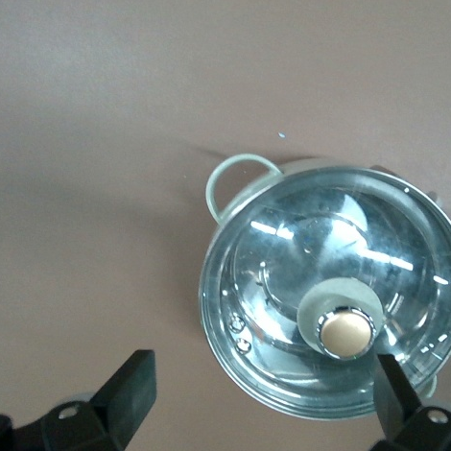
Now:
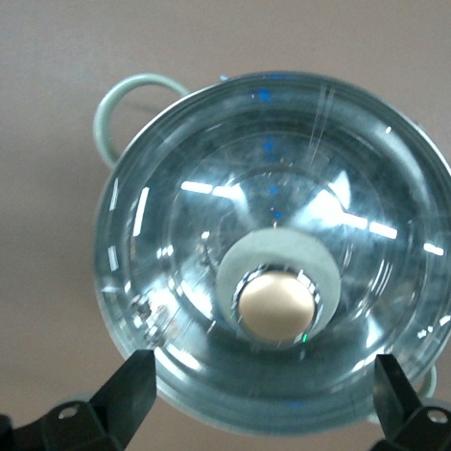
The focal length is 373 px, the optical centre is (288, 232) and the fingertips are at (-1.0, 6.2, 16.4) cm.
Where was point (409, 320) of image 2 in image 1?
[420, 339]
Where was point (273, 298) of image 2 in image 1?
[345, 330]
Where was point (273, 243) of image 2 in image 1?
[339, 288]
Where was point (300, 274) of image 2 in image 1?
[359, 312]
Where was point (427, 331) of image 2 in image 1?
[428, 347]
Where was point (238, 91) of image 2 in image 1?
[302, 177]
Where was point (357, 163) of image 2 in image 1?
[381, 212]
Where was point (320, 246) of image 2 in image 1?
[370, 290]
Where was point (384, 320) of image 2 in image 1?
[397, 336]
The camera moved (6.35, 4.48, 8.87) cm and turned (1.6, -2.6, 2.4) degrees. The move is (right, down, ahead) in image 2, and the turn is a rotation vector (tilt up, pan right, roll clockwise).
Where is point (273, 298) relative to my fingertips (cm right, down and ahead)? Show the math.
Same point in image 1: (345, 330)
Lens distortion: small
Corrected for the turn = (345, 330) rotated by (-1.6, 2.6, -2.4) degrees = (367, 339)
Parallax in x = 367 - 273 = 94 px
Pixels from centre = 367 - 288 = 79 px
Depth = (focal length * move right - pixels from centre * move ahead) / parallax = (373 * 6.35 - 79 * 8.87) / 94 = (2368.55 - 700.73) / 94 = 1667.82 / 94 = 17.7 cm
Right of the camera = (x - centre x) * depth / focal length = (273 - 288) * 17.7 / 373 = -0.7 cm
Down from the camera = (y - centre y) * depth / focal length = (298 - 232) * 17.7 / 373 = 3.1 cm
Offset = (right, down, depth) - fingertips = (-0.7, 3.1, 17.7) - (-1.0, 6.2, 16.4) = (0.3, -3.1, 1.3) cm
Between the fingers? no
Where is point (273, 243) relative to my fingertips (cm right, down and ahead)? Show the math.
Same point in image 1: (339, 288)
Lens distortion: small
Corrected for the turn = (339, 288) rotated by (-1.6, 2.6, -2.4) degrees = (359, 297)
Parallax in x = 359 - 273 = 86 px
Pixels from centre = 359 - 288 = 71 px
Depth = (focal length * move right - pixels from centre * move ahead) / parallax = (373 * 6.35 - 71 * 8.87) / 86 = (2368.55 - 629.77) / 86 = 1738.78 / 86 = 20.2 cm
Right of the camera = (x - centre x) * depth / focal length = (273 - 288) * 20.2 / 373 = -0.8 cm
Down from the camera = (y - centre y) * depth / focal length = (243 - 232) * 20.2 / 373 = 0.6 cm
Offset = (right, down, depth) - fingertips = (-0.8, 0.6, 20.2) - (-1.0, 6.2, 16.4) = (0.2, -5.6, 3.8) cm
Between the fingers? no
